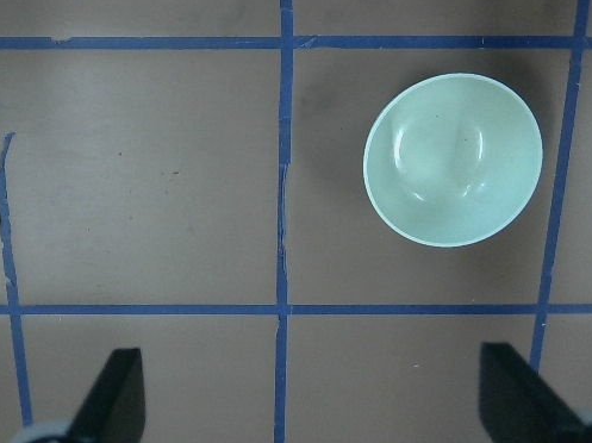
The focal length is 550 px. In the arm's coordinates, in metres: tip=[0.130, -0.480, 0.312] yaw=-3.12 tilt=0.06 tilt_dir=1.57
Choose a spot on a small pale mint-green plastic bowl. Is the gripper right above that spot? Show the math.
Small pale mint-green plastic bowl: at (453, 149)
Spot straight below the gripper: (282, 161)
Offset right in the image ≈ 0.143 m
Offset up in the image ≈ 0.009 m
Image right, in the arm's axes = (cos(yaw), sin(yaw)) = (cos(-3.12), sin(-3.12)) = (-1.000, -0.022)
Image up, in the arm's axes = (-sin(yaw), cos(yaw)) = (0.022, -1.000)
Move = offset right · image right + offset up · image up = 0.143 · (-1.000, -0.022) + 0.009 · (0.022, -1.000) = (-0.143, -0.012) m
Goal = tip + move = (0.130, -0.480) + (-0.143, -0.012) = (-0.013, -0.492) m
Length of the move = √((-0.143)² + (-0.012)²) = 0.144 m
Lined up (within 0.02 m)? 0.144 ≥ 0.02, so no
